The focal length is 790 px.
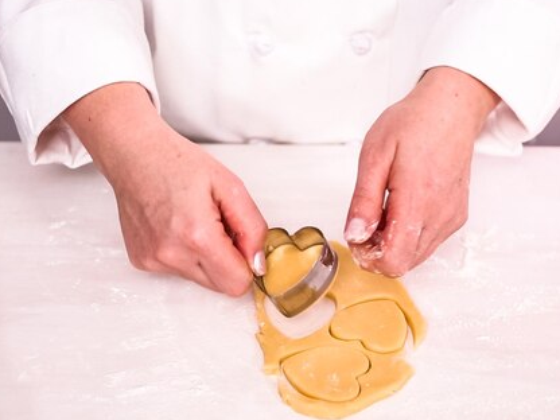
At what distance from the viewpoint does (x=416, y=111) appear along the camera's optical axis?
2.56 feet

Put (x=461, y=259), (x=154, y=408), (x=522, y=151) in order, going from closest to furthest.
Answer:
(x=154, y=408) < (x=461, y=259) < (x=522, y=151)

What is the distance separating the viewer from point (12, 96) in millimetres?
836

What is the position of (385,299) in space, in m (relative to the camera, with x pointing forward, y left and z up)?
(0.77, -0.10, -0.09)

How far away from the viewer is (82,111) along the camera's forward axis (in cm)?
79

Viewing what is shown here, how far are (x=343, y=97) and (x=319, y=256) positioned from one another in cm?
29

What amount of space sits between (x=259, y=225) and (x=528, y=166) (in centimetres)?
40

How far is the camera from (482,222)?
2.87 feet

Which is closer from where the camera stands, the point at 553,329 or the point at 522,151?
the point at 553,329

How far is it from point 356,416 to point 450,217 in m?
0.22

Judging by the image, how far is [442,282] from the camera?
2.61ft

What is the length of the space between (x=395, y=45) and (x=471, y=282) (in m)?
0.32

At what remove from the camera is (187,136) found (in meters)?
1.02

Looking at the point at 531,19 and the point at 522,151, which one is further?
the point at 522,151

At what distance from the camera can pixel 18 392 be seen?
671mm

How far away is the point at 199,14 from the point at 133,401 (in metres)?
0.45

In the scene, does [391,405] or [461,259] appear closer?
[391,405]

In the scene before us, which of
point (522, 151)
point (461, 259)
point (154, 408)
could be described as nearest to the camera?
point (154, 408)

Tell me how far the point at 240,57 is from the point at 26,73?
24 centimetres

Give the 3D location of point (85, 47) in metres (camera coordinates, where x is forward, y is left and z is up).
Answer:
(0.79, 0.19, 0.16)

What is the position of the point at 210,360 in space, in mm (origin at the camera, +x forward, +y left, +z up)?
(706, 62, -134)

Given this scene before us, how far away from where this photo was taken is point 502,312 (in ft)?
2.49

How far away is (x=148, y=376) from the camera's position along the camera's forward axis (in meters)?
0.69
